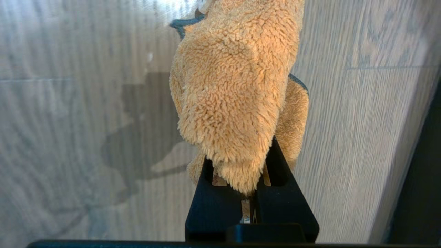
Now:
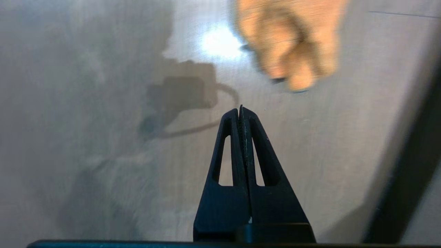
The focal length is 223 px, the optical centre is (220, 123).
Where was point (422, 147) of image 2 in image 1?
[422, 205]
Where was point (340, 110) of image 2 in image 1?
[327, 172]
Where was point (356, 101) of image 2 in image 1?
[344, 161]
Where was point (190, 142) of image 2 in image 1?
[155, 234]
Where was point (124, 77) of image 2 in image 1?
[59, 180]
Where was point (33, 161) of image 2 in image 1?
out of view
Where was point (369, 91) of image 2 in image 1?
[357, 149]
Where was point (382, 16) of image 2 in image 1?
[364, 72]
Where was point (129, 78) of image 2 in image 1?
[65, 180]
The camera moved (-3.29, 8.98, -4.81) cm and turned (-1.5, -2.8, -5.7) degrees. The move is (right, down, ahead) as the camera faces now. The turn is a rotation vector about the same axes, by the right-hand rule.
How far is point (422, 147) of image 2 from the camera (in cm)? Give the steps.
Match in image 1: (422, 205)
Lens distortion: too large to triangulate
Depth ~ 32.0 cm
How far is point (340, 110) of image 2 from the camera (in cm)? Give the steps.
Match in image 1: (327, 172)
Lens distortion: small
With the camera's turn undone = (327, 172) rotated by (1.5, 2.8, 5.7) degrees = (335, 178)
Shift in y = 178 - 110 = 68 px
Pixels from centre = 178 - 123 = 55 px
Depth = (focal length * move down - pixels from centre * move ahead) / shift = (223 * 8.98 - 55 * (-4.81)) / 68 = (2002.54 - (-264.55)) / 68 = 2267.09 / 68 = 33.3 cm
